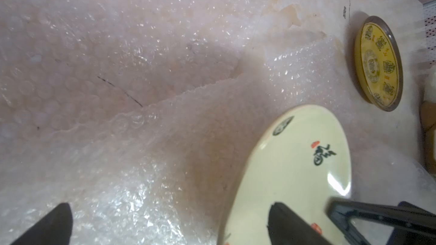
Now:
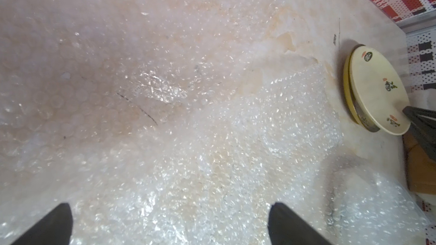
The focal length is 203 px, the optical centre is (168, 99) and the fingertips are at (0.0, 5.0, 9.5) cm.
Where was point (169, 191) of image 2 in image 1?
[161, 183]
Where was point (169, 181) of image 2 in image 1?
[161, 171]
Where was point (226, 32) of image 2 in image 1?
[222, 5]
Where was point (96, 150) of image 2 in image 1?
[75, 140]
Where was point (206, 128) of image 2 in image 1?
[201, 112]
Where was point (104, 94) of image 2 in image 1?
[82, 78]
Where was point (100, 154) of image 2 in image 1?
[80, 145]
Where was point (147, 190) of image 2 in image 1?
[135, 182]
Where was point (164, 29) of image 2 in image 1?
[149, 2]
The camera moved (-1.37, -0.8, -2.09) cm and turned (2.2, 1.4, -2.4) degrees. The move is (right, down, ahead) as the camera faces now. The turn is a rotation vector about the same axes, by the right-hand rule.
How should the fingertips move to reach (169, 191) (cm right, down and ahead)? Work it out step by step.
Same point in image 1: (161, 183)
Lens distortion: small
Without the rotation = (161, 183) rotated by (-2.2, -1.4, 2.4) degrees = (152, 192)
Disparity in x = 152 - 169 = -17 px
Pixels from centre = 152 - 168 = -16 px
Depth = (focal length * move right - pixels from centre * move ahead) / disparity = (203 * (-1.37) - (-16) * (-2.09)) / (-17) = (-278.11 - 33.44) / (-17) = -311.55 / (-17) = 18.3 cm
Right of the camera: about 0.1 cm
Down from the camera: about 7.7 cm
From the fingertips = (right, down, depth) - fingertips = (0.1, 7.7, 18.3) - (0.0, 5.0, 9.5) = (0.1, 2.7, 8.8) cm
Would closing now pinch that exact spot? no
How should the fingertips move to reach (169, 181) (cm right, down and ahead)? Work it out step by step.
Same point in image 1: (161, 171)
Lens distortion: small
Without the rotation = (161, 171) rotated by (-2.2, -1.4, 2.4) degrees = (153, 180)
Disparity in x = 153 - 169 = -16 px
Pixels from centre = 153 - 168 = -15 px
Depth = (focal length * move right - pixels from centre * move ahead) / disparity = (203 * (-1.37) - (-15) * (-2.09)) / (-16) = (-278.11 - 31.35) / (-16) = -309.46 / (-16) = 19.3 cm
Right of the camera: about 0.1 cm
Down from the camera: about 7.2 cm
From the fingertips = (right, down, depth) - fingertips = (0.1, 7.2, 19.3) - (0.0, 5.0, 9.5) = (0.1, 2.2, 9.8) cm
Would closing now pinch that exact spot? no
